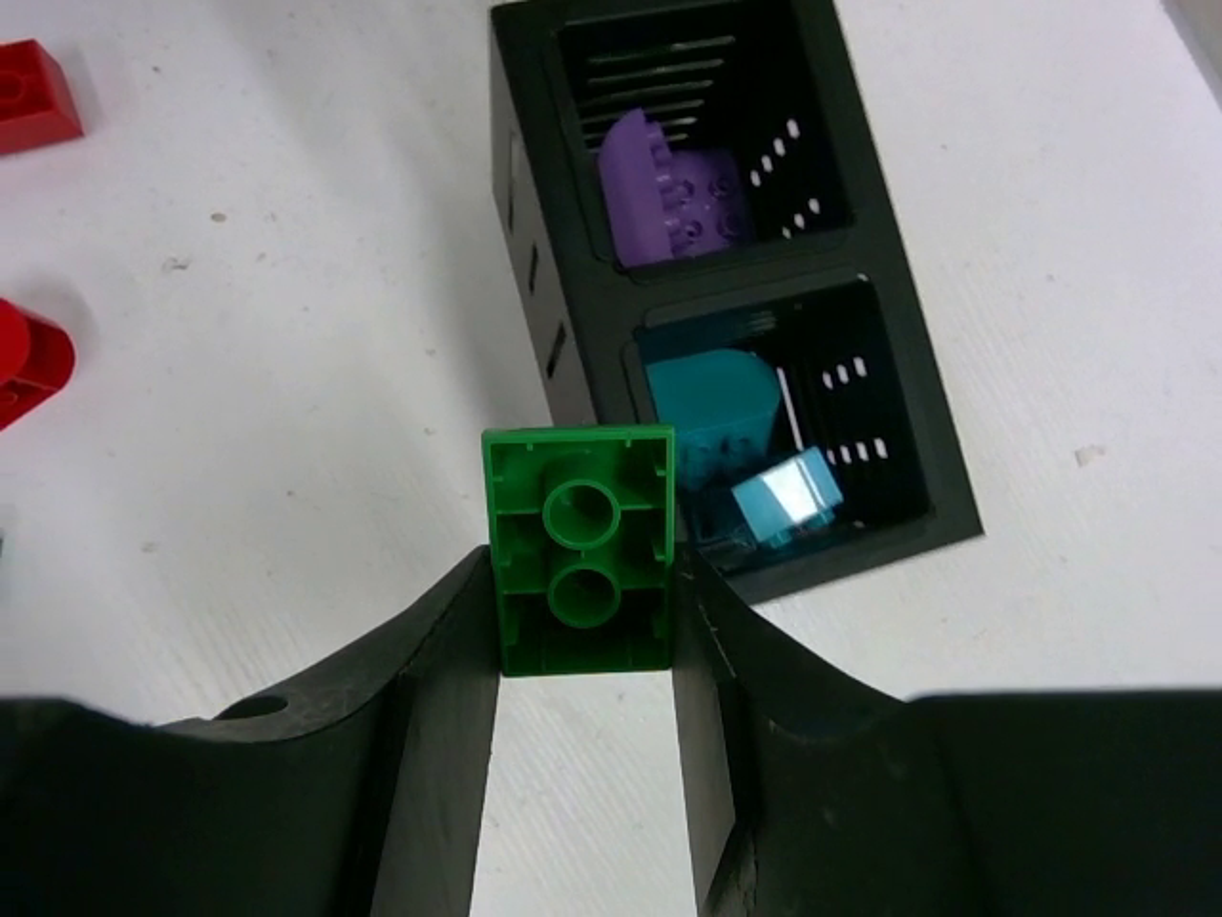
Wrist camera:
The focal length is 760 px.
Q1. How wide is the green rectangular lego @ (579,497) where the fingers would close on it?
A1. 3.2 centimetres

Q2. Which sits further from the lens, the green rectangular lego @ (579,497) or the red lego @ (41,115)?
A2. the red lego

